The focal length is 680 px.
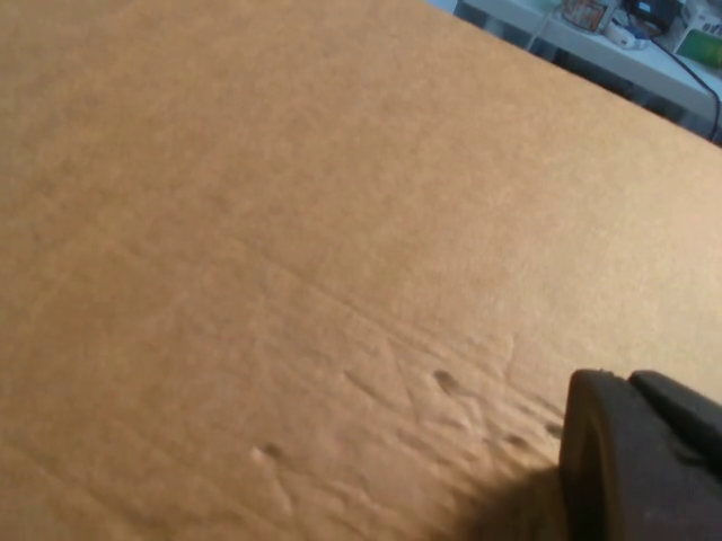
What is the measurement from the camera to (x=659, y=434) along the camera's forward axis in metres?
0.092

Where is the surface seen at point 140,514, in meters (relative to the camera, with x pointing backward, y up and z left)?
(-0.106, -0.036, 0.034)

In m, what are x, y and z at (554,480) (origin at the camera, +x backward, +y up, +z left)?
(-0.126, -0.037, -0.035)

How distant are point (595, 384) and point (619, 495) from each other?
31mm

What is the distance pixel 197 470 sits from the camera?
0.112 meters

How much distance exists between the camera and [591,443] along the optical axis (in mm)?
99

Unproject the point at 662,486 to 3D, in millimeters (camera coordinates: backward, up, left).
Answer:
(-79, -24, -34)

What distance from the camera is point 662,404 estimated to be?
101mm

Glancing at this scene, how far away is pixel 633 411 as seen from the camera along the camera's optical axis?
98mm

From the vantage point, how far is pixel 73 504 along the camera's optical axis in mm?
105

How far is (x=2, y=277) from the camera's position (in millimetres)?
132

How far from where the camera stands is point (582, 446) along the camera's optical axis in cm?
10.5

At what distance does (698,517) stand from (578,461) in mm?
37

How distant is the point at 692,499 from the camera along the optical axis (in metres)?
0.075
